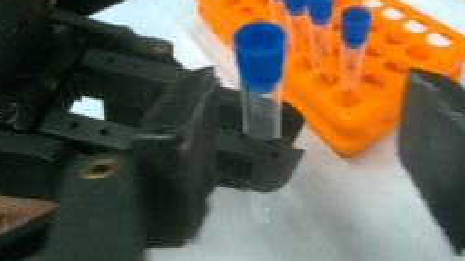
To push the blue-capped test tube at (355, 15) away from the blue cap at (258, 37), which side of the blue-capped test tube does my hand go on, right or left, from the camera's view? Left.
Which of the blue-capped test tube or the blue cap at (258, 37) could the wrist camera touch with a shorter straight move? The blue cap.
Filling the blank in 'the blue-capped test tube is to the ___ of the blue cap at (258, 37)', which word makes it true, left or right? Right.
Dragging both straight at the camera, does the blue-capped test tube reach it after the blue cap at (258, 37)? Yes.
